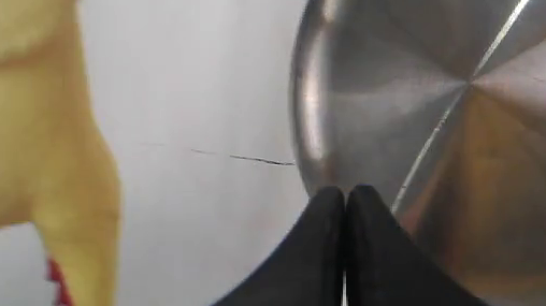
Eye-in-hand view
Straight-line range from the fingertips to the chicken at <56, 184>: 144 mm.
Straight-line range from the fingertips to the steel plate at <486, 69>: 211 mm.
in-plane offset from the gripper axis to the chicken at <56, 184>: Left 111 mm / down 29 mm.
